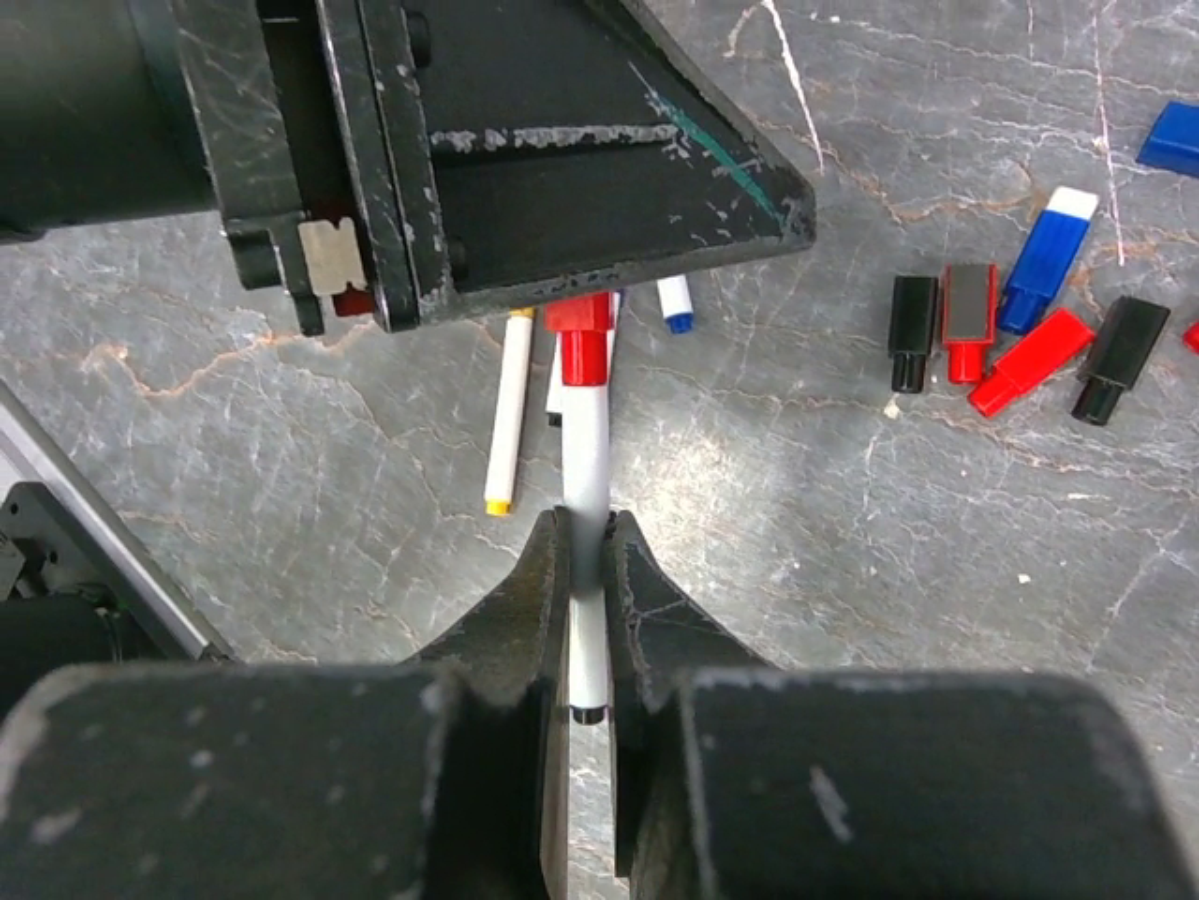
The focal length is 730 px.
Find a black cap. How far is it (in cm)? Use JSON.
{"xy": [1134, 323], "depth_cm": 19.0}
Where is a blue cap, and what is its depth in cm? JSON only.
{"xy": [680, 323], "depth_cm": 24.3}
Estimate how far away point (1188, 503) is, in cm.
19.4
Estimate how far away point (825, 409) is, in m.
0.23
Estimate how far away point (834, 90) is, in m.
0.23
